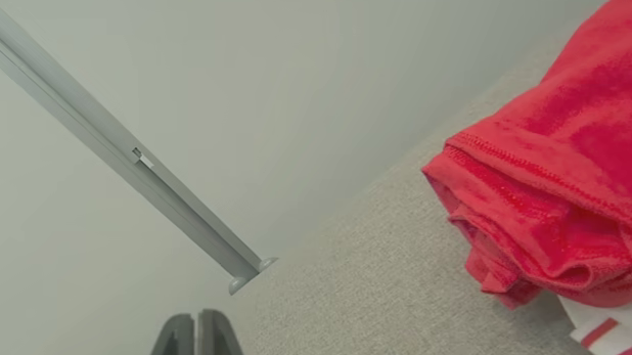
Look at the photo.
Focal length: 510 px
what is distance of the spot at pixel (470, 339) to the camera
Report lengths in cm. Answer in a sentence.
From where the picture was taken, the spot at pixel (470, 339) is about 26.0 cm away.

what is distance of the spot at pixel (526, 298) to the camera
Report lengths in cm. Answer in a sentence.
From where the picture was taken, the spot at pixel (526, 298) is about 23.6 cm away.

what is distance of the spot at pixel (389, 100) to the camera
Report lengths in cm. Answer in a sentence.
From where the picture was taken, the spot at pixel (389, 100) is about 75.3 cm away.

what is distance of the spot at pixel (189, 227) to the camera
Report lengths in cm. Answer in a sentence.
From where the picture was taken, the spot at pixel (189, 227) is about 77.5 cm away.

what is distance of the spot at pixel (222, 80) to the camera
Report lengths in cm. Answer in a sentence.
From where the picture was taken, the spot at pixel (222, 80) is about 70.1 cm away.

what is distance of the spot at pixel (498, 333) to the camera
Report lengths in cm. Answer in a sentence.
From where the picture was taken, the spot at pixel (498, 333) is about 25.4 cm away.

